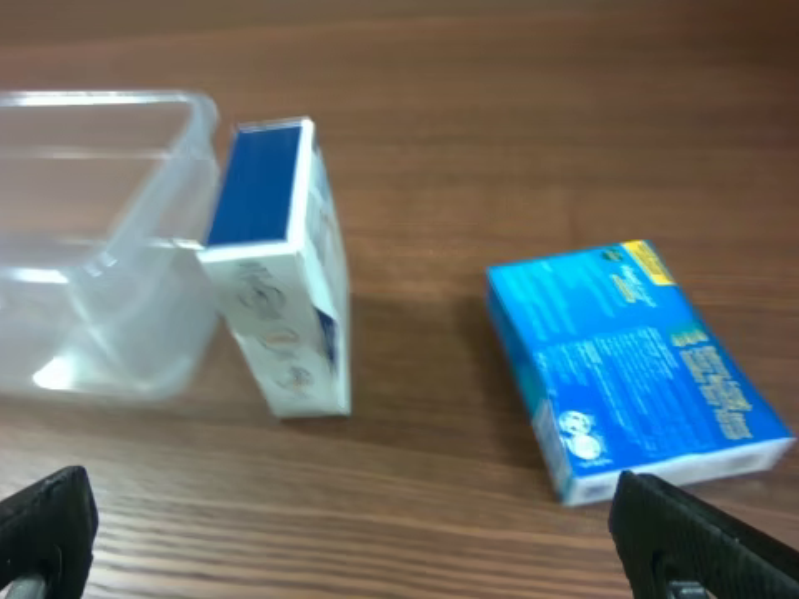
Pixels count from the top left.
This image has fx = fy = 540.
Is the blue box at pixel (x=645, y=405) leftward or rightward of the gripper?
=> right
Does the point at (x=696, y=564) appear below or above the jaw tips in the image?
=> below
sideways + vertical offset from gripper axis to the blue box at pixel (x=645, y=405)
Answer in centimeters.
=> right by 10.6cm and down by 5.2cm
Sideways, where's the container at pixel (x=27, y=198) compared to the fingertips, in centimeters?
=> left by 22.0cm
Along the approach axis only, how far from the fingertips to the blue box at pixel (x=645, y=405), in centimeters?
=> 10.0cm
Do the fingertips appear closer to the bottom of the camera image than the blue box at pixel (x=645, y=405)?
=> yes
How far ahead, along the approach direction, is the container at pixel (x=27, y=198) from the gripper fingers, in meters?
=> 0.265m
